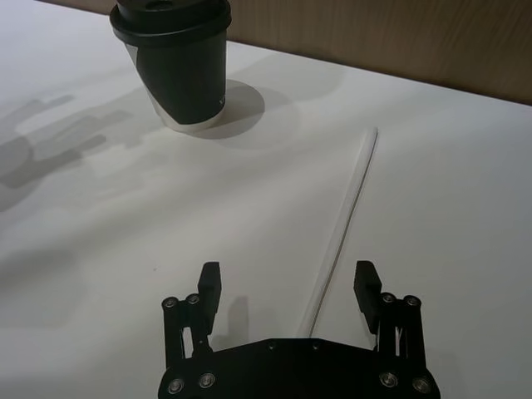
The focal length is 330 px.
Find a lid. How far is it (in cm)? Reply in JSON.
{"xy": [143, 22], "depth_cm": 21.4}
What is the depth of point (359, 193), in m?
0.263
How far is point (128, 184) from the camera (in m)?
0.265
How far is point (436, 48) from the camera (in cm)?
32.7
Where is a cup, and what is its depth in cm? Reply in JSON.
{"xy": [174, 39], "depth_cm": 21.8}
